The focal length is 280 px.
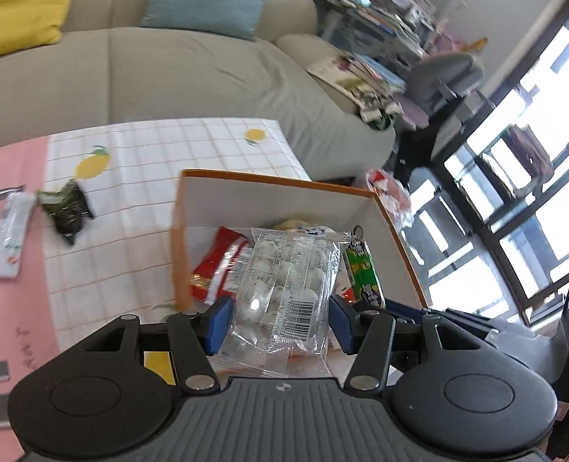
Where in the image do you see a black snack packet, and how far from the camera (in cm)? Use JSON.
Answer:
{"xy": [66, 210], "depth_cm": 27.8}

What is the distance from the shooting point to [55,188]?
1.009 ft

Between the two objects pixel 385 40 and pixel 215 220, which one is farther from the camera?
pixel 385 40

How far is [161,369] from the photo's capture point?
9.93 inches

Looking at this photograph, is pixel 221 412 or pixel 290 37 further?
pixel 290 37

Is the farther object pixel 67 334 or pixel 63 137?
pixel 63 137

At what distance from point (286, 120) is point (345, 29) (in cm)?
103.2

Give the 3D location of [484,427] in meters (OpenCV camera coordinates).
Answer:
(0.042, 0.041, 0.036)

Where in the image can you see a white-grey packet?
[8, 239]

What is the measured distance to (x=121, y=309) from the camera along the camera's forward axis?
0.274m

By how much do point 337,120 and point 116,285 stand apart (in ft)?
2.575

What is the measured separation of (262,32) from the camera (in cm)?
103.1

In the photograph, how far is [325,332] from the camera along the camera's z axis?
0.136 metres

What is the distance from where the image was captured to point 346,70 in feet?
3.115

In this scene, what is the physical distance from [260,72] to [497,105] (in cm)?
187.4

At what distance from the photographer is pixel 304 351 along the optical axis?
5.18 inches

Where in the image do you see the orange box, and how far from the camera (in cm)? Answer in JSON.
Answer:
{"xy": [278, 181], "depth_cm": 33.8}

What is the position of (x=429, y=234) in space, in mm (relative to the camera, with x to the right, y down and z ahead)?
(1095, 25, 1911)

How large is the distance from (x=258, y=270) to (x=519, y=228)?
7.807ft

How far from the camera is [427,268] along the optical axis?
1.777 metres
